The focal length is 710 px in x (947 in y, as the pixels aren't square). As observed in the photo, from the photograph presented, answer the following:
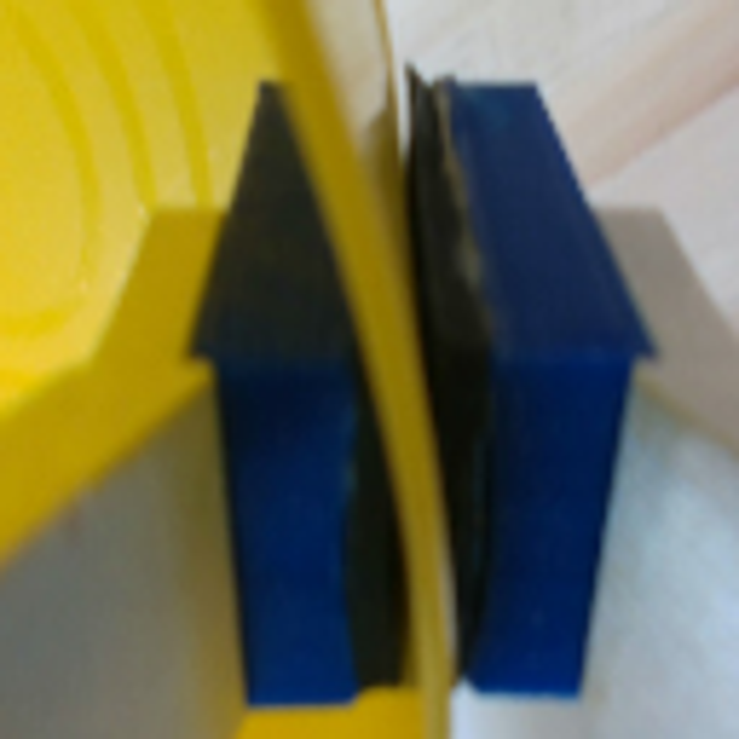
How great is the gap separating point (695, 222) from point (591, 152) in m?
0.052

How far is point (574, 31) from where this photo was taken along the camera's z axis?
251 mm

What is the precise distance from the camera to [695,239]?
0.292 m

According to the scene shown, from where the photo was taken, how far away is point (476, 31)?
0.249 m

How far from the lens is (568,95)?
26.2cm

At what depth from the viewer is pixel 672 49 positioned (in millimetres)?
256

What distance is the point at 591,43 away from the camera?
0.253 m

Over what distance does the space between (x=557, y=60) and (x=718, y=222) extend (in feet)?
0.294

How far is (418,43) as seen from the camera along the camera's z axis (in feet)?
0.820

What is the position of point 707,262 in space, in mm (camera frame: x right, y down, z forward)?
(139, -33, 298)

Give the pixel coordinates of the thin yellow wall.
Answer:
(407, 435)

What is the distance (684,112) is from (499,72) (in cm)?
7.2

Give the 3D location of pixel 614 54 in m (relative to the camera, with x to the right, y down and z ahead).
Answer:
(0.087, -0.083, 0.256)

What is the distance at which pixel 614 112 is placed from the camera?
26.6 centimetres
